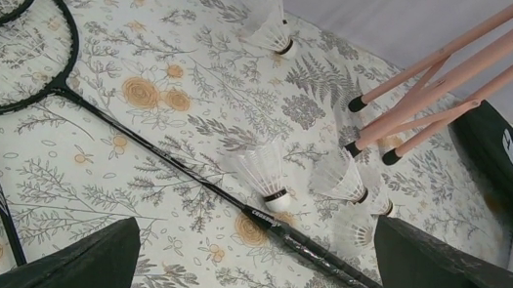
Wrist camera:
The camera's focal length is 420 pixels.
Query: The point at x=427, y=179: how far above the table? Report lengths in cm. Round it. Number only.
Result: 0
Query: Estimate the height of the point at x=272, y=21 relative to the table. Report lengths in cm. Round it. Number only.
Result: 5
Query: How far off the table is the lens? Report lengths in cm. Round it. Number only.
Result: 36
